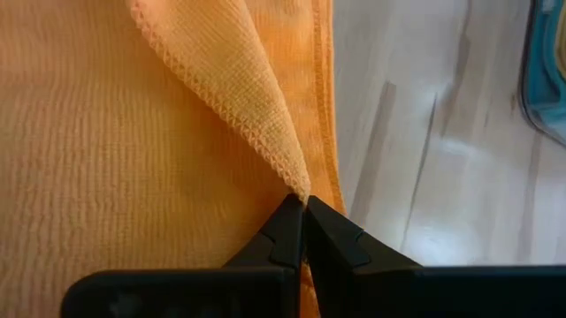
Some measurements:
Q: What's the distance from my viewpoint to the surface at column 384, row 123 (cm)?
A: Its depth is about 17.3 cm.
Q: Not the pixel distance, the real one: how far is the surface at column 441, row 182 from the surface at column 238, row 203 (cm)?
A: Around 14.7 cm, point to point.
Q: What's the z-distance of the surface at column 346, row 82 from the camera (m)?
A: That's 0.163 m.
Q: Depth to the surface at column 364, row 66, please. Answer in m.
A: Roughly 0.168 m from the viewpoint.
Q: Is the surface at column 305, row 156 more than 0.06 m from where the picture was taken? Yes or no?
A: Yes
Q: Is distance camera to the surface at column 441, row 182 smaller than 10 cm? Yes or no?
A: No
